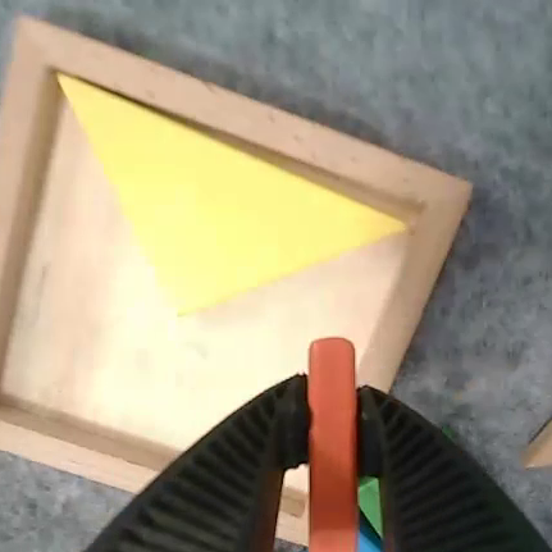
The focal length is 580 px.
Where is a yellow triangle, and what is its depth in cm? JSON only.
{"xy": [226, 218], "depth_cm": 15.7}
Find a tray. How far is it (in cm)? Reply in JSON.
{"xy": [430, 205], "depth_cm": 15.3}
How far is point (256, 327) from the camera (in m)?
0.171
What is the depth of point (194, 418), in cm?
18.1
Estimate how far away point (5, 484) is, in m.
0.194
